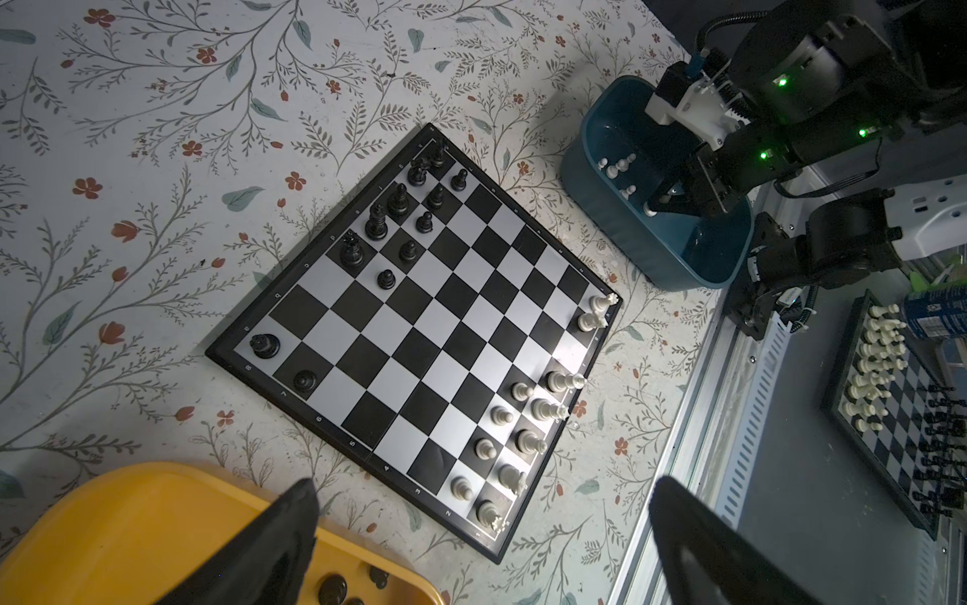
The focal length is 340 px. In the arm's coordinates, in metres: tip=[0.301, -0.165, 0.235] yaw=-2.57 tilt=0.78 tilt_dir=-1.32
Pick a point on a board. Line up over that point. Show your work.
Board: at (418, 354)
Where the gripper would land: (406, 433)
Offset right in the image ≈ 0.007 m
Offset up in the image ≈ 0.062 m
Image right, in the arm's axes = (cos(yaw), sin(yaw)) = (cos(-2.57), sin(-2.57)) = (-0.841, -0.541)
Image up, in the arm's axes = (-sin(yaw), cos(yaw)) = (0.541, -0.841)
Move = offset right · image right + offset up · image up = 0.007 · (-0.841, -0.541) + 0.062 · (0.541, -0.841) = (0.028, -0.056) m
New position = tip + move = (0.301, -0.165) + (0.028, -0.056) = (0.329, -0.221) m
Length of the move = √(0.028² + (-0.056)²) = 0.063 m
Already lined up (within 0.02 m)? 0.063 ≥ 0.02, so no
